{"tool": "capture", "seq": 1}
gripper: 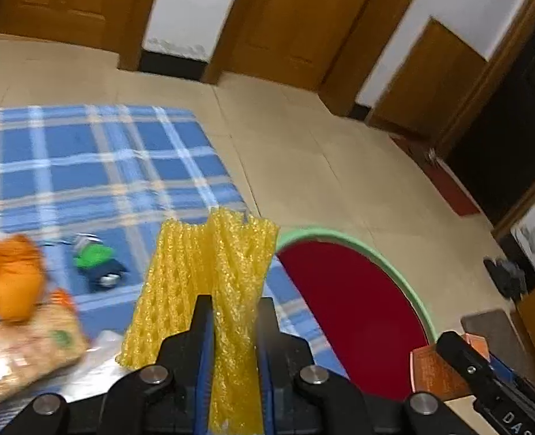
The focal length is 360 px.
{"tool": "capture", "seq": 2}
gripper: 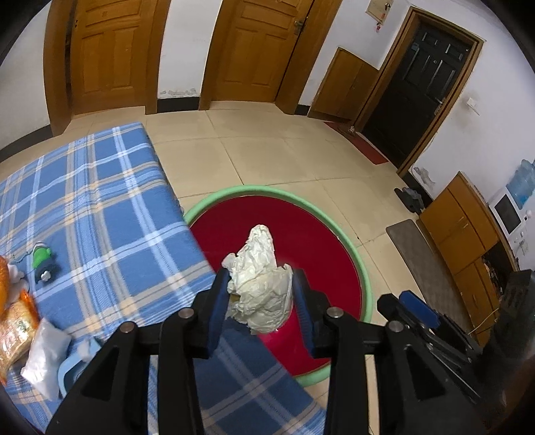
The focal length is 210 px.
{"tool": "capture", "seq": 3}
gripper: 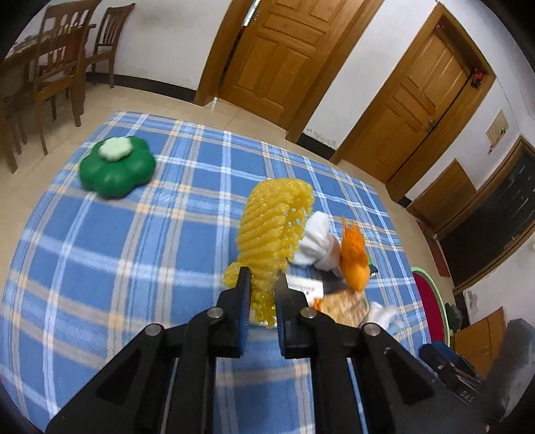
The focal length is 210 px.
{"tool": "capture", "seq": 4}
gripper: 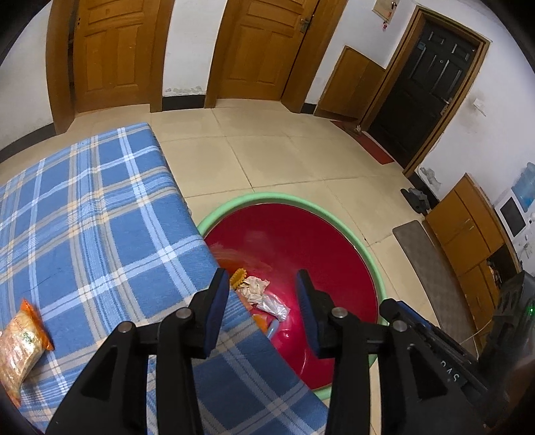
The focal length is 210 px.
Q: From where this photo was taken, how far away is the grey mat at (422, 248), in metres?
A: 1.16 meters
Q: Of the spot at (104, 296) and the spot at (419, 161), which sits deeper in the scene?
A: the spot at (419, 161)
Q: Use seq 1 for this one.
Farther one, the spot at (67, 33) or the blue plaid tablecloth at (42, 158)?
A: the spot at (67, 33)
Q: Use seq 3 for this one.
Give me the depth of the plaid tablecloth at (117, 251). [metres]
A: 0.15 meters
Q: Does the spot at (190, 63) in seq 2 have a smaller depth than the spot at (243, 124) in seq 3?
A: yes
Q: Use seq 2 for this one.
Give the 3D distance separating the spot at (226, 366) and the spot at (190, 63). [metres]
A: 1.69 meters
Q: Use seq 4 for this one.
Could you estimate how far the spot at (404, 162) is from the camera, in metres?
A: 1.91 meters
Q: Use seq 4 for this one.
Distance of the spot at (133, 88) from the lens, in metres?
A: 1.18 meters
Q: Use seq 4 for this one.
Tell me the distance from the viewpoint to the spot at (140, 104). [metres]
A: 1.32 meters
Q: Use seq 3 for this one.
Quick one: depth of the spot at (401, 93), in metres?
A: 1.31 meters
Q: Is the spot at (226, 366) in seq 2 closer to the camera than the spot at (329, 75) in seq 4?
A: yes
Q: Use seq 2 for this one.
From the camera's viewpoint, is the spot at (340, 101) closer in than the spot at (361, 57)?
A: no
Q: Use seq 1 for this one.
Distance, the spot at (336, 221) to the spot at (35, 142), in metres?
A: 1.22 meters
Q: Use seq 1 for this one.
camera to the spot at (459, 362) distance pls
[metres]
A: 0.20 meters
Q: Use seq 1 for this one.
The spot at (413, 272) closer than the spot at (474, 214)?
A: yes
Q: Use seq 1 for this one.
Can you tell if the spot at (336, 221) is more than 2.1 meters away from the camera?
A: no
